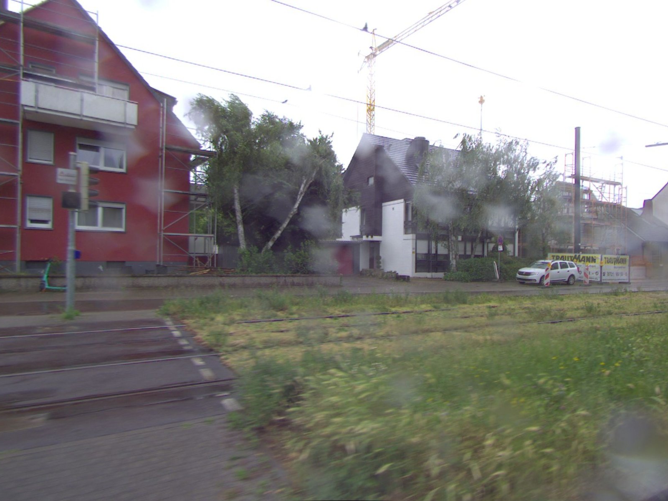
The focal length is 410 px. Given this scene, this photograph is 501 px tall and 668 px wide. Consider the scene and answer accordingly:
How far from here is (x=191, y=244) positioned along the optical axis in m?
22.3

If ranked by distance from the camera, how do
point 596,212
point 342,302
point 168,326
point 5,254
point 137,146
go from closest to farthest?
point 168,326, point 342,302, point 5,254, point 137,146, point 596,212

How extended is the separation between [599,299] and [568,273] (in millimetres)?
13050

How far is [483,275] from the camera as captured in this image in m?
26.8

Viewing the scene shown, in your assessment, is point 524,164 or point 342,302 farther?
point 524,164

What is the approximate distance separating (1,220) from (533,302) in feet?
67.8

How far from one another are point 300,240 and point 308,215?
162 cm

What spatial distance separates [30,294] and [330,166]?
46.1ft

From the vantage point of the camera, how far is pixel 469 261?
87.0 feet

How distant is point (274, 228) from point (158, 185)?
19.8ft

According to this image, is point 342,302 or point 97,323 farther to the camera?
point 342,302

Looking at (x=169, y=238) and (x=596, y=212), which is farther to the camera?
(x=596, y=212)

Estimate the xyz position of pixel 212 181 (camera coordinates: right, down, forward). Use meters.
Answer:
(-6.03, -3.31, 20.74)

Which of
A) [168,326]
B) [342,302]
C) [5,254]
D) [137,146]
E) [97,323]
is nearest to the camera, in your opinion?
[97,323]

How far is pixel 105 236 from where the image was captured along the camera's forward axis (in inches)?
764

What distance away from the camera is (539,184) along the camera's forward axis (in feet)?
101

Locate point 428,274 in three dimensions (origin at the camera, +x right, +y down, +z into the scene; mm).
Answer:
(6777, 1627, 29191)

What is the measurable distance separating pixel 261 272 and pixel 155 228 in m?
5.69

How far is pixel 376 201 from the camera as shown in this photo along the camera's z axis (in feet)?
112

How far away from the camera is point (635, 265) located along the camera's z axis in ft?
115

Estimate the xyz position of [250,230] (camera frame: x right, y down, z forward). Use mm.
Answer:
(-6081, -1396, 30381)

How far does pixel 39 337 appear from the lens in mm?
17950

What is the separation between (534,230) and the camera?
31.4 meters
